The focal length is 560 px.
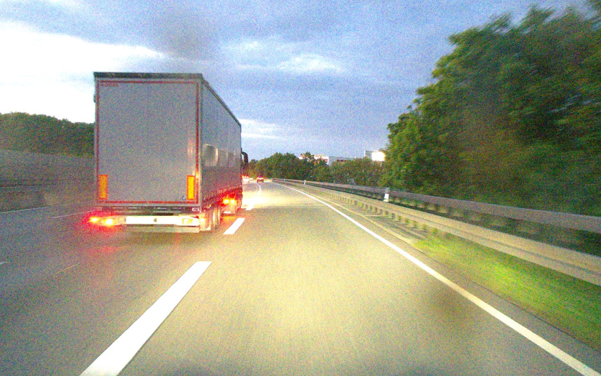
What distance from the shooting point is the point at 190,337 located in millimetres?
5586

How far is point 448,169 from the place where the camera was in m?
33.5

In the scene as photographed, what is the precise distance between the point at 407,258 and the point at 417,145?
75.1ft

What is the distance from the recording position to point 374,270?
9.82m

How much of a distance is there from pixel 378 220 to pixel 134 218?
9.18 m

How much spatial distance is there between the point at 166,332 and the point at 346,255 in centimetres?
635

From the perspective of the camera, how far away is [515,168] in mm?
18307

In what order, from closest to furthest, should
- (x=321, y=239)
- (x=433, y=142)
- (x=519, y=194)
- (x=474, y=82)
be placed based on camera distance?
(x=321, y=239), (x=519, y=194), (x=474, y=82), (x=433, y=142)

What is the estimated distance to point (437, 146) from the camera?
106 feet

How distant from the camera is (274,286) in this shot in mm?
8329

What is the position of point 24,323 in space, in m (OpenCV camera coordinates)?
(-2.98, 1.39, 6.08)

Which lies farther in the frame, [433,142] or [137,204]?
[433,142]

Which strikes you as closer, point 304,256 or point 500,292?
point 500,292

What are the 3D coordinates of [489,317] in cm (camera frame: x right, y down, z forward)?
(220, 143, 652)

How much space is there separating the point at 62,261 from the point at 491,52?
1790cm

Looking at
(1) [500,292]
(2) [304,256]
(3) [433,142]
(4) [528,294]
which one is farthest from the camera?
(3) [433,142]

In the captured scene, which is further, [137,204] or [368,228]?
[368,228]

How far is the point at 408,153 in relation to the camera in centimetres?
3554

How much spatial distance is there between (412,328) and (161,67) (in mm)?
8343

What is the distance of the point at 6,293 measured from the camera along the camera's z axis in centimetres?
771

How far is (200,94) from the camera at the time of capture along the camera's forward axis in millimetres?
13213

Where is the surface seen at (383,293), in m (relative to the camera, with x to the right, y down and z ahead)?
(1.17, 1.40, 7.83)

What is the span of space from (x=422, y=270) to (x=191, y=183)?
17.3ft
